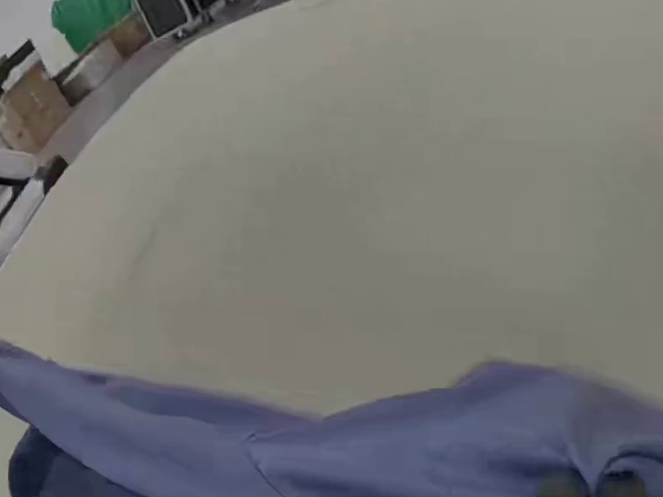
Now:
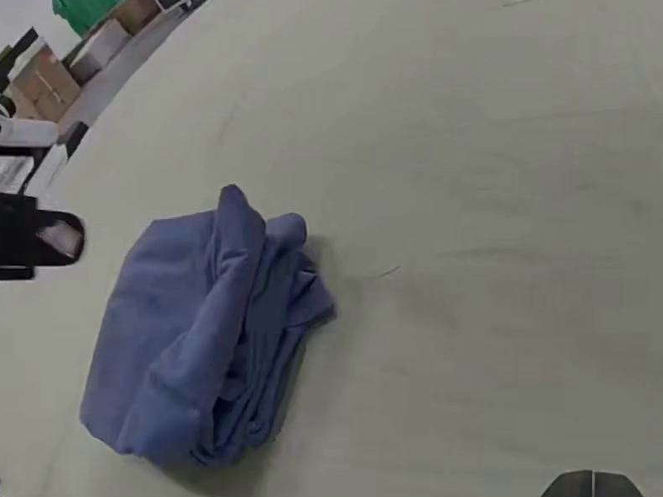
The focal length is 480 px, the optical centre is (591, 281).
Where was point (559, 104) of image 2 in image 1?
[460, 289]
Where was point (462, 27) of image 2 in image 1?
[385, 154]
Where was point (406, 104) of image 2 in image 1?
[314, 261]
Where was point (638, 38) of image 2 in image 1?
[563, 191]
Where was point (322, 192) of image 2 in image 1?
[228, 362]
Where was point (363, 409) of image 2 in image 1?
out of view
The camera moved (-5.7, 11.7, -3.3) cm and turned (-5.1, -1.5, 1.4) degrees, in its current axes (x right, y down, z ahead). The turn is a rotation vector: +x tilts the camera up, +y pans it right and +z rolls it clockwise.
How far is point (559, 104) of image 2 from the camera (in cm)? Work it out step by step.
In image 1: (460, 289)
Lens distortion: too large to triangulate
Depth ≈ 36.0 cm
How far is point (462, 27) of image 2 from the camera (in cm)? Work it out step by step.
In image 1: (385, 154)
Lens distortion: too large to triangulate
Depth ≈ 46.7 cm
